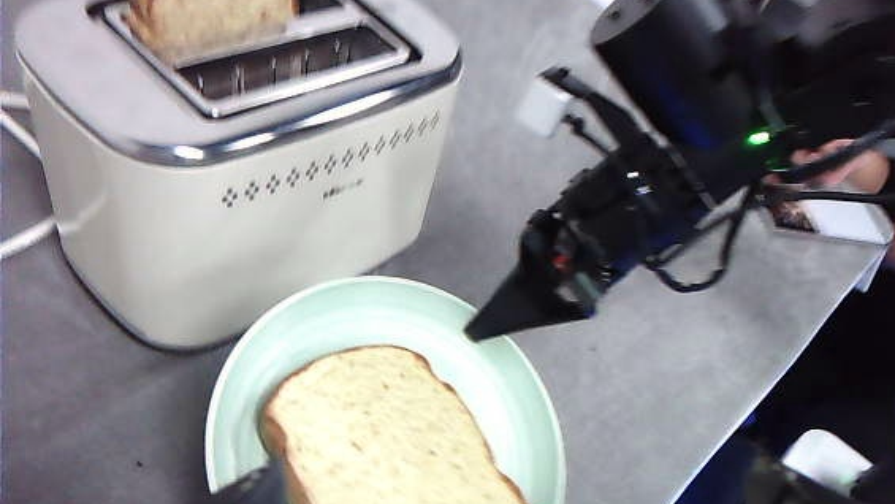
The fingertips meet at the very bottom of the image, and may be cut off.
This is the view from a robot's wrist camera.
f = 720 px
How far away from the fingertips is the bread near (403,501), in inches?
12 in
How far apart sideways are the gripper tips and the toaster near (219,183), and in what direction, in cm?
left 16 cm
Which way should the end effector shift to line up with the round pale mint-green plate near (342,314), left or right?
left
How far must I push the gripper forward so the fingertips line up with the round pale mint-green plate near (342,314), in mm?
341 mm
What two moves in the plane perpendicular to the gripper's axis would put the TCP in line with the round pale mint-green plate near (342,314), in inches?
left 5 in, then down 3 in
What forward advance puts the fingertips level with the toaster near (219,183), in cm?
27 cm
